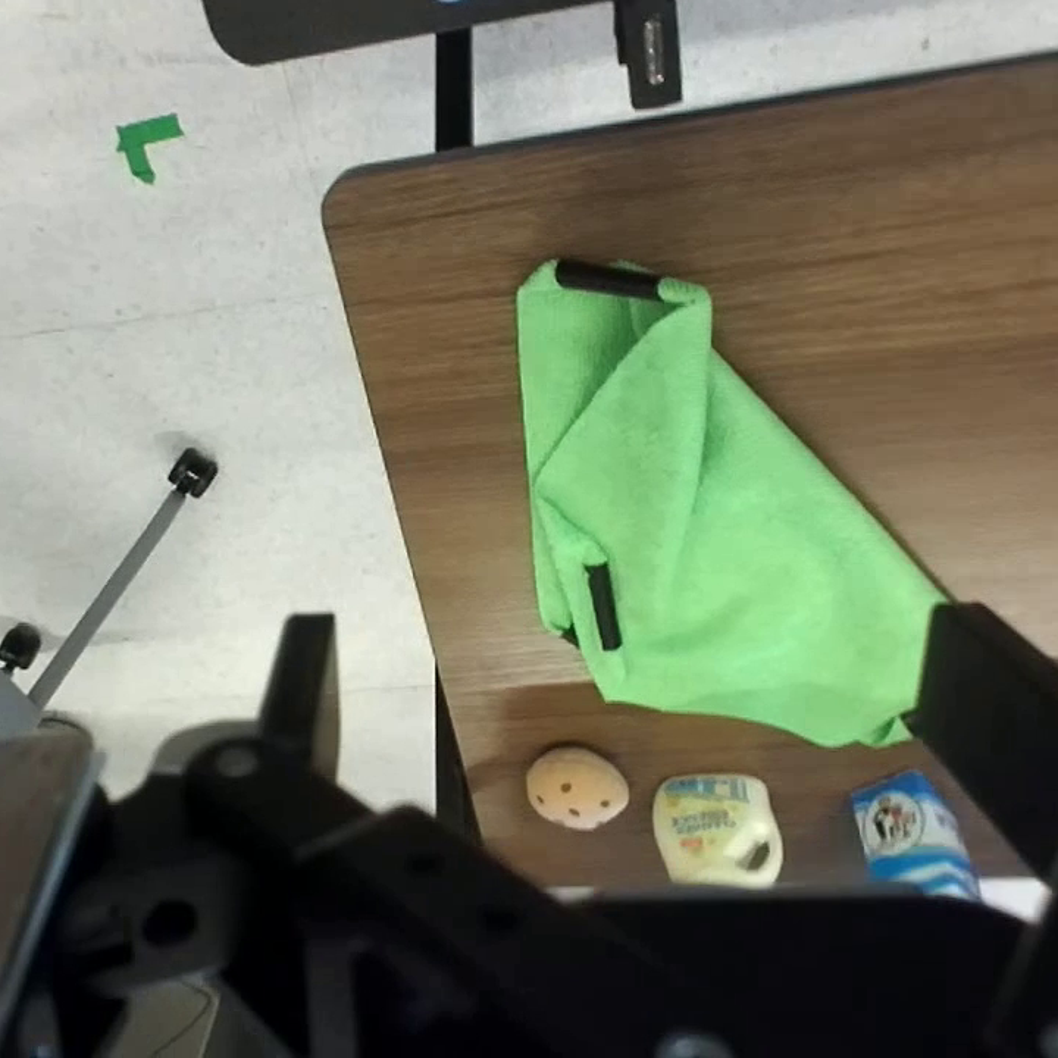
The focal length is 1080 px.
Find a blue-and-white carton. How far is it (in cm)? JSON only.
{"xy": [916, 836], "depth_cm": 56.2}
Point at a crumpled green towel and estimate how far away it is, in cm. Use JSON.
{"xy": [733, 589], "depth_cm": 52.7}
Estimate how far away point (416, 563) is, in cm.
55.9
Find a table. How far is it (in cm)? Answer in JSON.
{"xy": [980, 221], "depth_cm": 42.4}
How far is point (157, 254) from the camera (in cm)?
131.1
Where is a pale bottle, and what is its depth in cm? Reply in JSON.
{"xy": [716, 826], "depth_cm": 58.3}
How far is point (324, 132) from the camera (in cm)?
118.9
